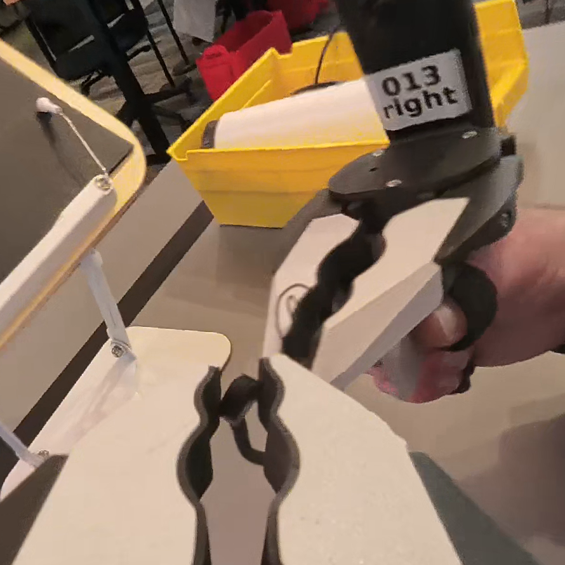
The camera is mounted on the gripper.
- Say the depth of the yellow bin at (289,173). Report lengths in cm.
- about 52.1 cm
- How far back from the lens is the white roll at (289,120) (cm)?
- about 54.8 cm
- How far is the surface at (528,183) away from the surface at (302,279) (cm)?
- about 38.1 cm
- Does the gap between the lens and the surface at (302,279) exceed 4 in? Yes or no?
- yes
